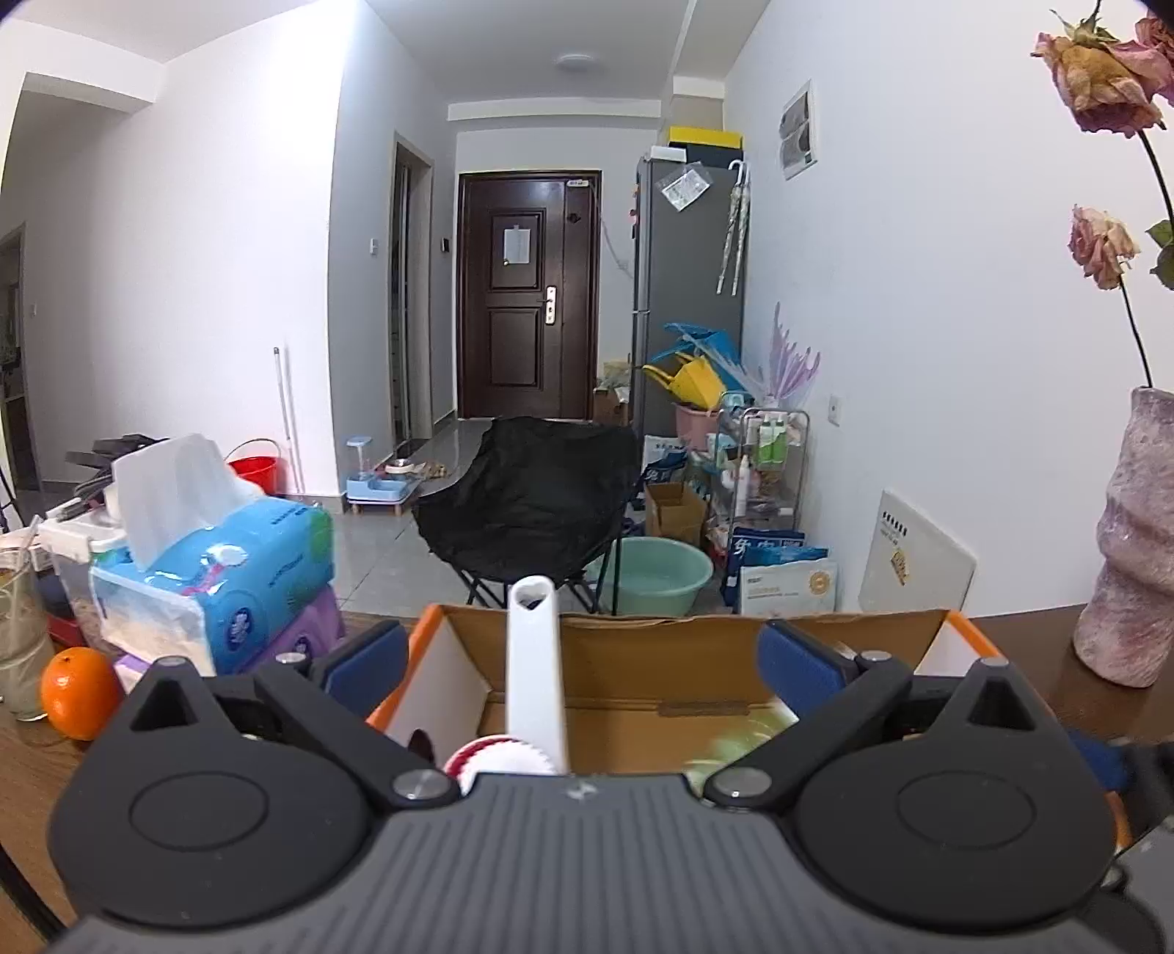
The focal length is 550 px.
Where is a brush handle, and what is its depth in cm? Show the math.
Location: (536, 661)
Endpoints: (504, 677), (561, 674)
Span in pixels = √((561 − 504)² + (677 − 674)²) = 57 px
True span ≈ 2.7 cm
Distance from the camera = focal length × true span / span in pixels = 550 × 2.7 / 57 = 26.1 cm
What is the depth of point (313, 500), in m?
2.492
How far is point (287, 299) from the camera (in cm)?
218.9
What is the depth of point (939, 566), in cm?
97.2
